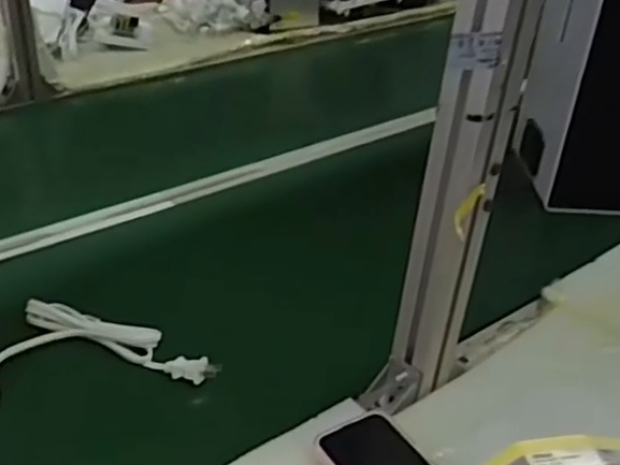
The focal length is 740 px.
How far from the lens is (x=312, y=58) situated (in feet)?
5.605

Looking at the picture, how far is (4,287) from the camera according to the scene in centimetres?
78.6

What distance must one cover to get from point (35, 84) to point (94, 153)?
14.6cm

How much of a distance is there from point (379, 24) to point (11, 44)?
0.825 m

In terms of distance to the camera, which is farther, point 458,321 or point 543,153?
point 543,153

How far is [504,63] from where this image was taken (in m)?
0.523

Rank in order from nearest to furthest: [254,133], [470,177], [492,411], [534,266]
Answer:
[470,177]
[492,411]
[534,266]
[254,133]

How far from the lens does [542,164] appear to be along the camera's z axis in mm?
1048

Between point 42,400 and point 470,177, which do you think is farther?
point 42,400

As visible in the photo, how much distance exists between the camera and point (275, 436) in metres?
0.607

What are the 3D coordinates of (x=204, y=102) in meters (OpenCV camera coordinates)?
(-0.198, -0.240, 1.378)

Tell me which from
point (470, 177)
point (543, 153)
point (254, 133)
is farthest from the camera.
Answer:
point (254, 133)

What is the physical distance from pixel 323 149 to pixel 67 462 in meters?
0.620

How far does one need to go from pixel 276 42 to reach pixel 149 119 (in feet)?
1.293

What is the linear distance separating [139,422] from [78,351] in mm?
105

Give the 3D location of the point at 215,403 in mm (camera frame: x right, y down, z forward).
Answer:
(-86, 155, 653)

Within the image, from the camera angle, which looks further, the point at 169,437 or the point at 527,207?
the point at 527,207

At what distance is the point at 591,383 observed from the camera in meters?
0.727

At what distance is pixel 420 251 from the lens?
0.618 m

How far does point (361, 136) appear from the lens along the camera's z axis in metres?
1.134

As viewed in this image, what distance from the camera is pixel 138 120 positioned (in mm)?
1335

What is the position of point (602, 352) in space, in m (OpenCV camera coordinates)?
(0.282, 0.118, 0.737)

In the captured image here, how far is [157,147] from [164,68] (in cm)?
16.6
